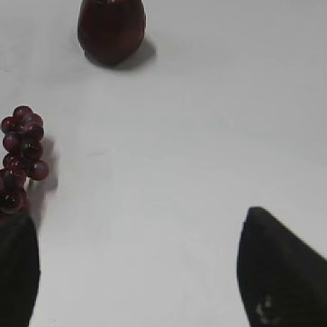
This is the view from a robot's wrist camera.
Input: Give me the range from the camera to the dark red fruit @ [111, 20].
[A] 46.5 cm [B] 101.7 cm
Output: A
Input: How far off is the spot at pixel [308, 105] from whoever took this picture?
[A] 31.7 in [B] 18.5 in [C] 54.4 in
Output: B
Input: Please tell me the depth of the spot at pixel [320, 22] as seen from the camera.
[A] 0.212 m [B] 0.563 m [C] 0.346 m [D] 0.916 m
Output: B
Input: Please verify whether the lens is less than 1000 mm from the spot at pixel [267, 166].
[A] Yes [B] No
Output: A
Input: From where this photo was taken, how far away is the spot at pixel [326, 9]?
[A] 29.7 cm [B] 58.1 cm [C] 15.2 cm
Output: B
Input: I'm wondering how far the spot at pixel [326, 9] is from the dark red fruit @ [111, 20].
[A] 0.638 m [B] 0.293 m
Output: B
